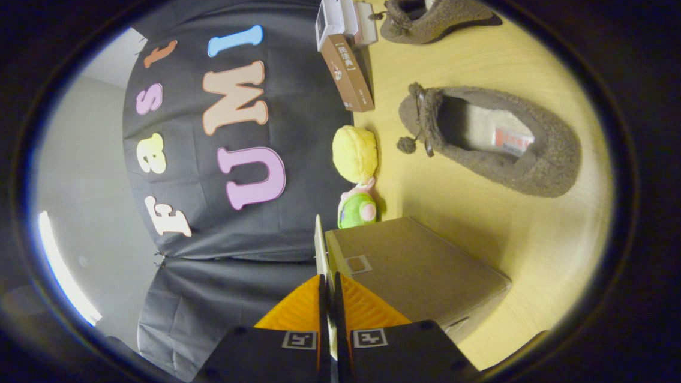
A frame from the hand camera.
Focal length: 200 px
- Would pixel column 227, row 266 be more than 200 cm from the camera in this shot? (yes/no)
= no
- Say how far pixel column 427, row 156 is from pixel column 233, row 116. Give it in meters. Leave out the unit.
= 0.835
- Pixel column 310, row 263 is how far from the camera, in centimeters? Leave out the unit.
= 98.3
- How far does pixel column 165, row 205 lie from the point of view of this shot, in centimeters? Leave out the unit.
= 86.2
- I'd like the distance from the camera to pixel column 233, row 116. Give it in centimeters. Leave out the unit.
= 74.0
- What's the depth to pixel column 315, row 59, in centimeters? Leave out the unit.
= 68.2
